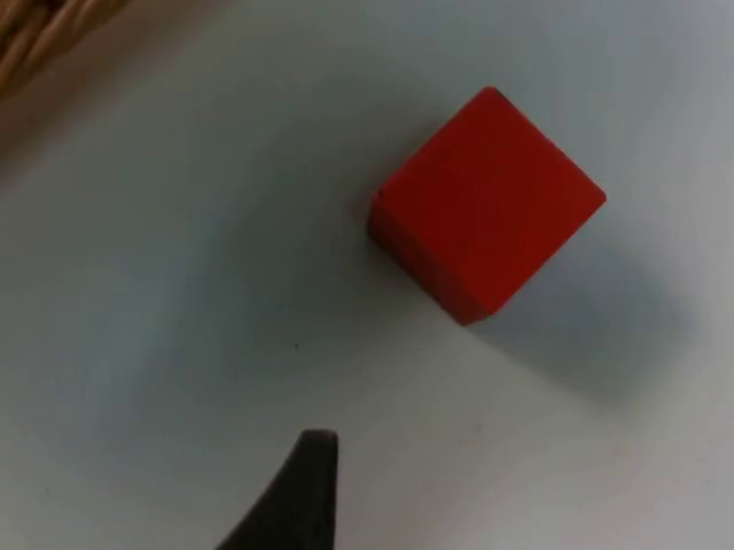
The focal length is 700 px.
How far should the jaws open to grab the cube?
(A) 0.6 in (B) 1.2 in (C) 4.9 in (D) 2.4 in
D

Find the real distance, not the image one, between the cube near [489, 206] and the basket near [46, 30].
(A) 6.1 in (B) 9.8 in
A

What distance is the cube from the camera at?
(A) 11.2 in (B) 5.3 in (C) 7.7 in (D) 16.4 in
C

